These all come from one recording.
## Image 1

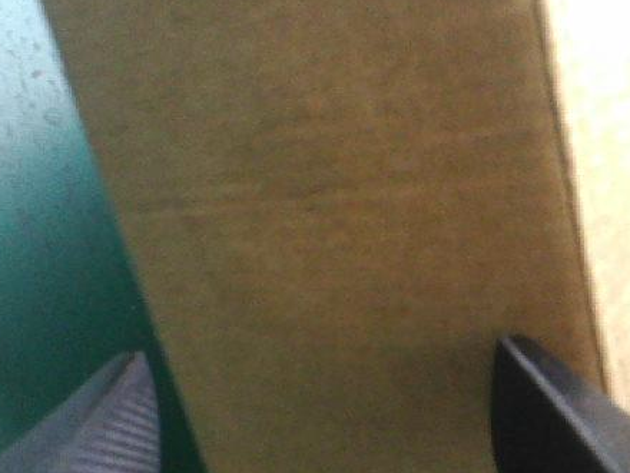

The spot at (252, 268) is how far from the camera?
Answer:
5.7 inches.
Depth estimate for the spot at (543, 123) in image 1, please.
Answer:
4.1 inches.
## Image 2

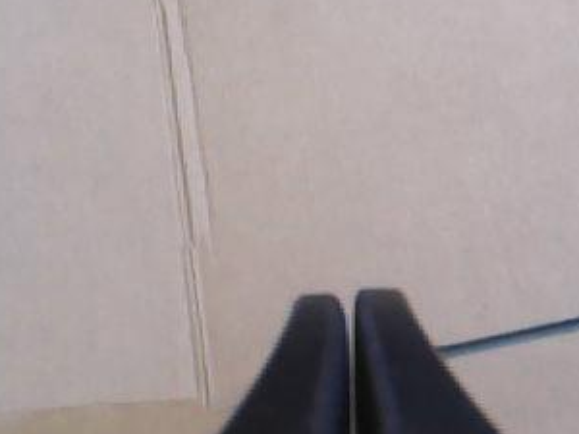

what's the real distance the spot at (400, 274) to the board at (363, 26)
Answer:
3.4 inches.
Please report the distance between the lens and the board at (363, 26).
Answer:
12.1 inches.
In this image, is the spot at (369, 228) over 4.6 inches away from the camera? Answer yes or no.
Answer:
Yes.
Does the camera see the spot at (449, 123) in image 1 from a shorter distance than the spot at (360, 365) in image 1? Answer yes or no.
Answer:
Yes.
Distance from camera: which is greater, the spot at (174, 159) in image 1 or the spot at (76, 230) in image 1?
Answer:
The spot at (76, 230) in image 1.
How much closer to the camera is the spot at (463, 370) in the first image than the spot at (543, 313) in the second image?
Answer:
5.6 inches.
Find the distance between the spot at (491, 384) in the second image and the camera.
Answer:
10.4 inches.
